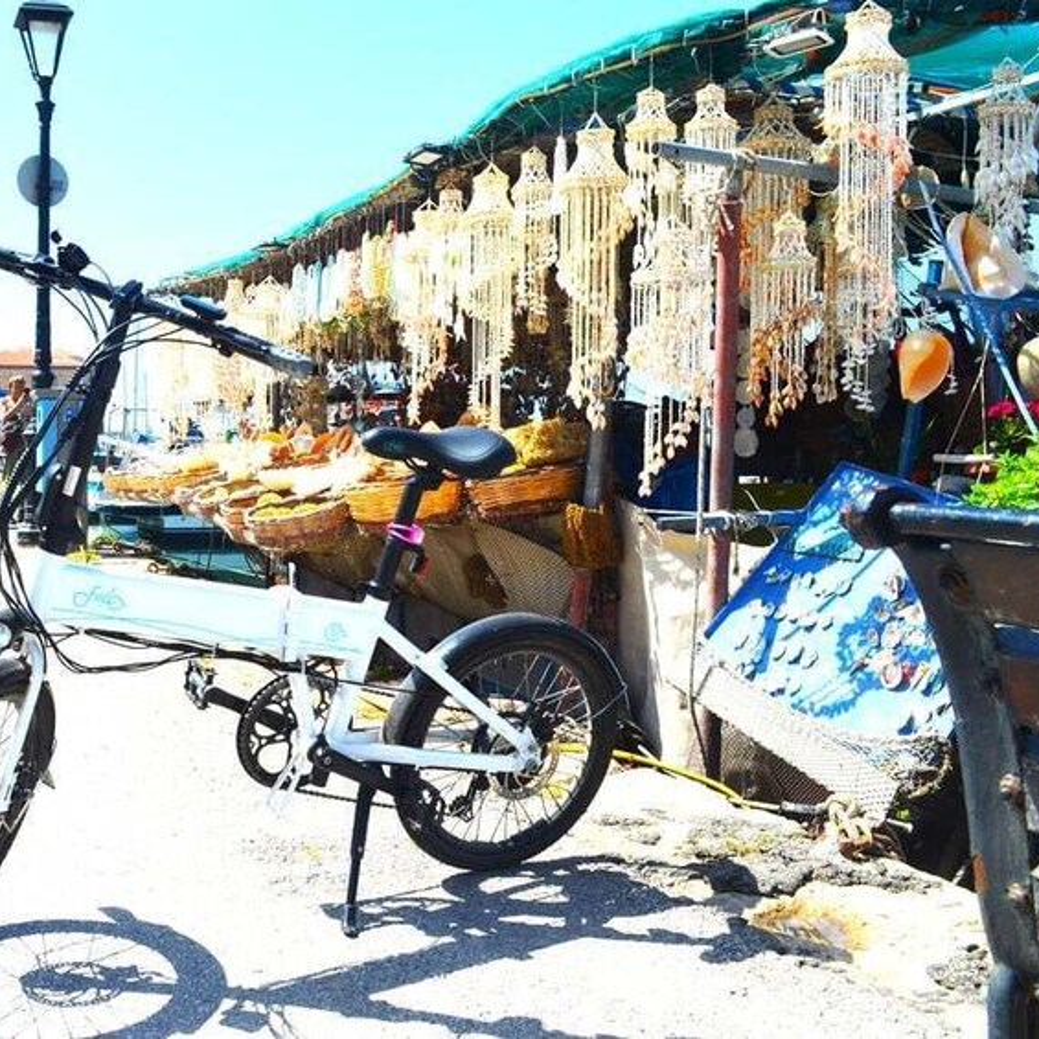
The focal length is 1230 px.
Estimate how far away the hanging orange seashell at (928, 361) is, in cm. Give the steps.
Edge pixels: (920, 328), (920, 403)
Physical size ≈ 30.3 cm
Size in the image = 403 − 328 = 75 px
Distance = focal length × physical size / size in the image = 1230 × 30.3 / 75 = 496.9 cm
